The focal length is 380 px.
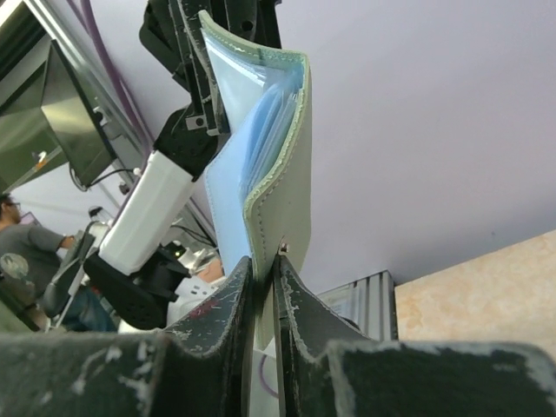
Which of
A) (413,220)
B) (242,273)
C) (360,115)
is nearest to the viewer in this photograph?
(242,273)

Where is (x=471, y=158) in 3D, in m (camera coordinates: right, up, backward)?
(0.335, 0.087, -0.651)

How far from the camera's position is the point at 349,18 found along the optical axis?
600mm

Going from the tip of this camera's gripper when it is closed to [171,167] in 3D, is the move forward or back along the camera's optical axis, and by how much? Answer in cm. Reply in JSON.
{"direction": "forward", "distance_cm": 24.5}

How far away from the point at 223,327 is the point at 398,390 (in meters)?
0.05

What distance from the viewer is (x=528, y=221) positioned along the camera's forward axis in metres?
0.67

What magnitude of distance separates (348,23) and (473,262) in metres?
0.46

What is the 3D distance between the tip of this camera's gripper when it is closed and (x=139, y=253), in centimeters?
35.6

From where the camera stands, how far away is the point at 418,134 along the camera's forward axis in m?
0.66

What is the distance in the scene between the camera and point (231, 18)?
23.7 cm

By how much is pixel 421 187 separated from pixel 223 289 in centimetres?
65.5

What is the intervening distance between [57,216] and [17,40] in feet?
5.80

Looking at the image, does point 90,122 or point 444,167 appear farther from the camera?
point 444,167

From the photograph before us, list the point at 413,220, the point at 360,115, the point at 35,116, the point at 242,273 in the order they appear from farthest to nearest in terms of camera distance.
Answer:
the point at 35,116 → the point at 413,220 → the point at 360,115 → the point at 242,273

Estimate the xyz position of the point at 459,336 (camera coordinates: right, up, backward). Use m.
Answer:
(0.268, -0.189, -0.552)

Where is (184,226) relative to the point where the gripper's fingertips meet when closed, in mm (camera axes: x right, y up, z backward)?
(-201, -18, -680)

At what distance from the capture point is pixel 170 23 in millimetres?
327

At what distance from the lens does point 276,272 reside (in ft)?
0.42

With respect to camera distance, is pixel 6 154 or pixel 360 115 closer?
pixel 360 115

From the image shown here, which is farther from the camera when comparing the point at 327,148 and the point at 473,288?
the point at 327,148

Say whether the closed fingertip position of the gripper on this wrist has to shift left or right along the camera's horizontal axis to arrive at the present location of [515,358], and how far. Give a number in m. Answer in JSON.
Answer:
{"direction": "right", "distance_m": 0.026}

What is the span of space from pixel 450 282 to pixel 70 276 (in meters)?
0.63

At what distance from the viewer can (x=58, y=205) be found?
10.432 ft

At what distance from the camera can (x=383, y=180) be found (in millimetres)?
705

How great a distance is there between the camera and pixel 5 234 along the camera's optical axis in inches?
99.33

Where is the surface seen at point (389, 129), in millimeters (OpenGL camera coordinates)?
(196, 138, -662)

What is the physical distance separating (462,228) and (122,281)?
598 mm
